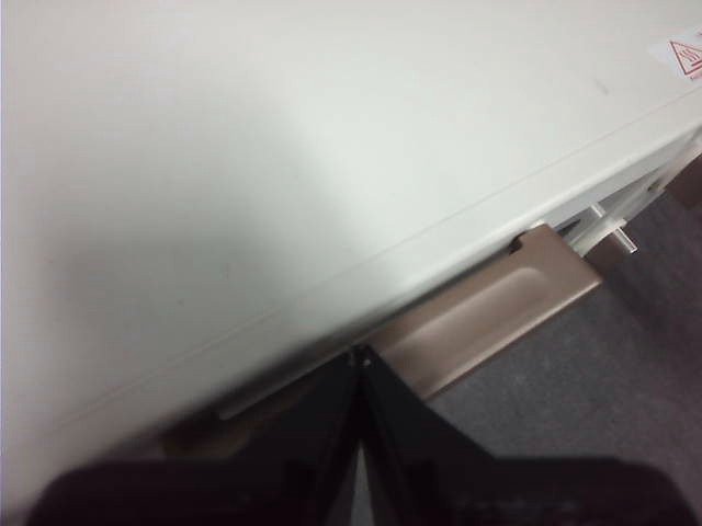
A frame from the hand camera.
- my fingertips and the beige handle: how far apart, in millimeters? A rough figure will do.
- Approx. 38 mm
